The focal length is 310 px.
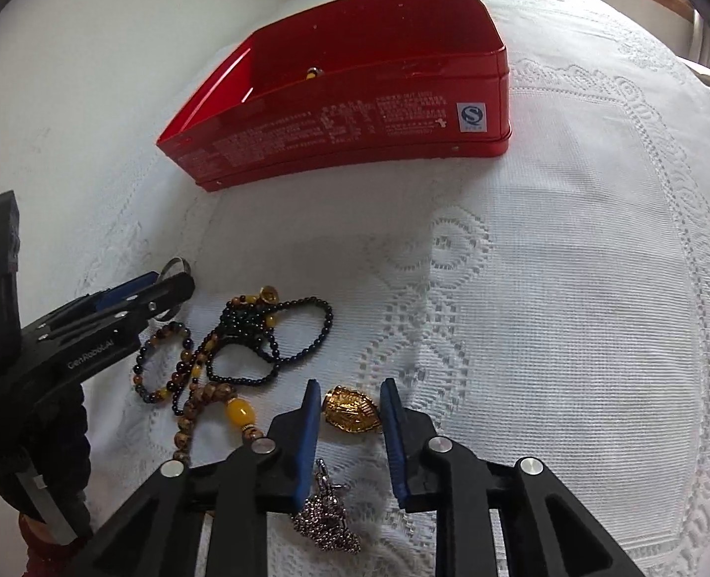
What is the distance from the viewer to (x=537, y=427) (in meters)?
0.095

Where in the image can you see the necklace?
(256,334)

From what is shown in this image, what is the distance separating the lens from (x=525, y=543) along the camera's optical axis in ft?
0.133

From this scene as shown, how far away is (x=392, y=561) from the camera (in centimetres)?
9.0

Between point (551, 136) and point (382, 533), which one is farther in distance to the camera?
point (551, 136)

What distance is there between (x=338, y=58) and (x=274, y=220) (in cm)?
23.0

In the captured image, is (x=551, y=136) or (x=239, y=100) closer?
(x=551, y=136)

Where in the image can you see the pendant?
(351, 410)

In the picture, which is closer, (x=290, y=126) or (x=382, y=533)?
(x=382, y=533)

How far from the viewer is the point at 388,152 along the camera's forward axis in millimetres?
170

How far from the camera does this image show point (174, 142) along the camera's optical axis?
176 mm

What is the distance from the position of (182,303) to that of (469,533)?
211mm

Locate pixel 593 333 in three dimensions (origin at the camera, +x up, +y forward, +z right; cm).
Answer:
(-1.7, 10.0, 10.2)

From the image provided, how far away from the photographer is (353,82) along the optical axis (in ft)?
0.415

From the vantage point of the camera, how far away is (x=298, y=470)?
0.067 meters

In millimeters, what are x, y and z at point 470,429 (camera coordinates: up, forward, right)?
(-55, 105, 46)

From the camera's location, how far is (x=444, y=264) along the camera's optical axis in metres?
0.137

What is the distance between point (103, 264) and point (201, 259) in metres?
0.229

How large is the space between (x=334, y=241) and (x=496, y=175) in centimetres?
9.7
